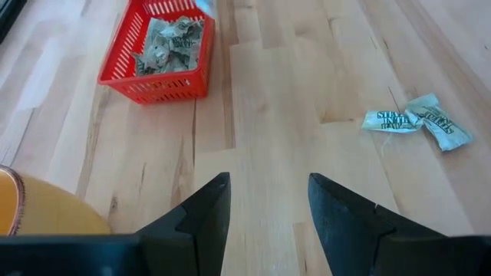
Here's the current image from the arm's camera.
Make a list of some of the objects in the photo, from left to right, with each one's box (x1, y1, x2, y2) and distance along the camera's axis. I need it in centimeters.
1. yellow cup: [0, 166, 110, 235], 14.6 cm
2. red plastic basket: [98, 0, 215, 104], 27.9 cm
3. white green candy wrapper: [362, 94, 473, 151], 22.8 cm

